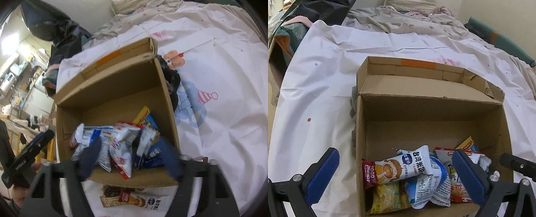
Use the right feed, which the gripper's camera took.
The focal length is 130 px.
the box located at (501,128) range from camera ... 225 millimetres
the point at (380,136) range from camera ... 254 millimetres
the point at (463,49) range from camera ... 659 millimetres
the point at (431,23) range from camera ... 778 millimetres
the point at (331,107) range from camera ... 306 millimetres
